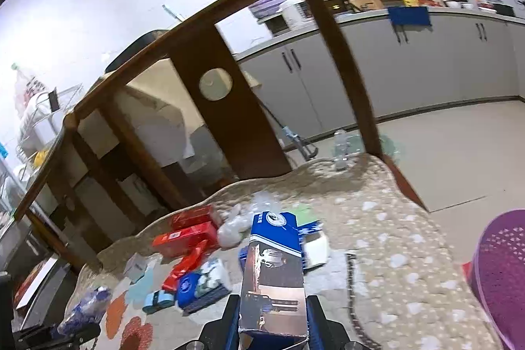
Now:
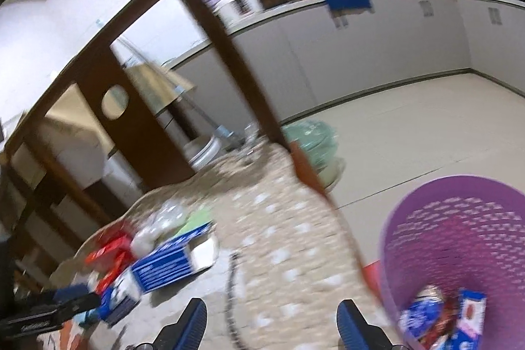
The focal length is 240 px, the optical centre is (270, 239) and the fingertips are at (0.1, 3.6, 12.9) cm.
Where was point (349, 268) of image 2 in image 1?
[461, 276]
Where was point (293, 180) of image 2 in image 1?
[399, 193]
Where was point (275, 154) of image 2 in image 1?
[376, 165]
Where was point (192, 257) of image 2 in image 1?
[307, 252]
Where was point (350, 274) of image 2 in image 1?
[462, 281]
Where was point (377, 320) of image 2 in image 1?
[483, 317]
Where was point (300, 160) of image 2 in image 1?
[397, 175]
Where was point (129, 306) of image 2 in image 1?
[218, 295]
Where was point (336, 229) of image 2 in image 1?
[446, 243]
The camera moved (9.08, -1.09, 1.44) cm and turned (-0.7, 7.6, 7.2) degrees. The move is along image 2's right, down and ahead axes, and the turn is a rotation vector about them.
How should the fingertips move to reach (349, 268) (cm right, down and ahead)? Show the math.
Same point in image 1: (461, 276)
Lens distortion: too large to triangulate
Depth by eye ≈ 17.0 cm
Right of the camera ≈ 5.8 cm
Down from the camera ≈ 2.2 cm
Offset = (right, down, depth) - fingertips = (5.8, 2.2, 17.0) - (0.1, 3.6, 12.9) = (5.7, -1.4, 4.1) cm
Between the fingers? no
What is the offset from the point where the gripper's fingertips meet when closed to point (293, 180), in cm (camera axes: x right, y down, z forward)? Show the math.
Same point in image 1: (399, 193)
Lens distortion: too large to triangulate
Depth by eye ≈ 27.0 cm
Right of the camera ≈ 2.7 cm
Down from the camera ≈ -6.9 cm
Offset = (right, down, depth) - fingertips = (2.7, -6.9, 27.0) - (0.1, 3.6, 12.9) = (2.6, -10.5, 14.1) cm
Between the fingers? no
